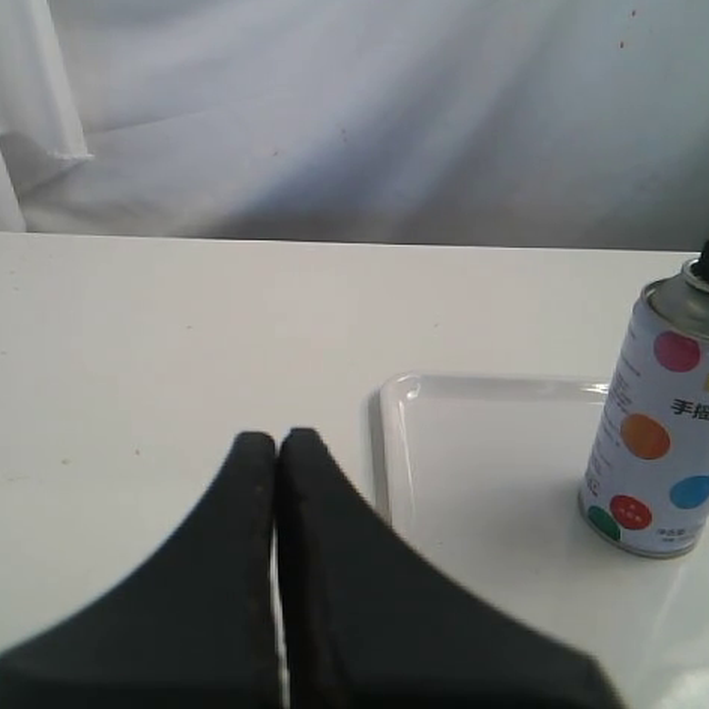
* **gripper advance to level with the tray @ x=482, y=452:** 28.8 cm.
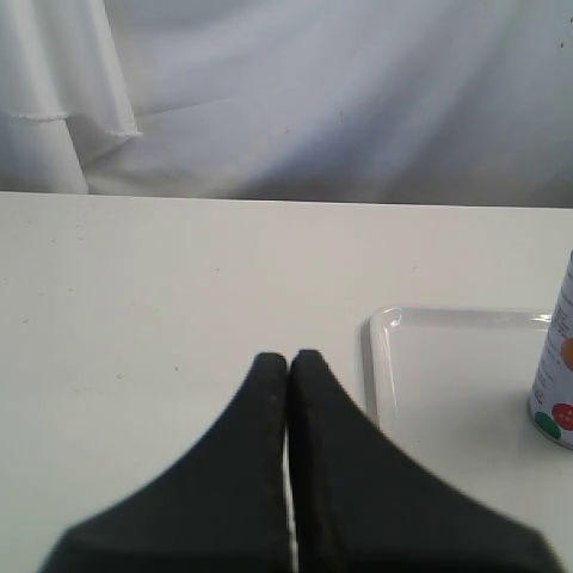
* **gripper advance to level with the tray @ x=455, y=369:** 28.9 cm.
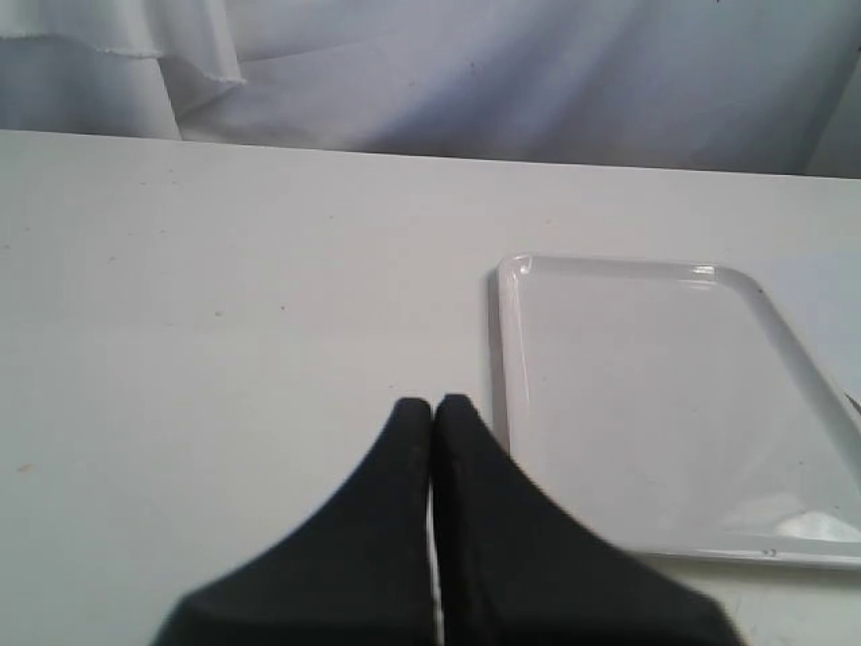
* **gripper advance to level with the tray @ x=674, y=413:** 23.3 cm.
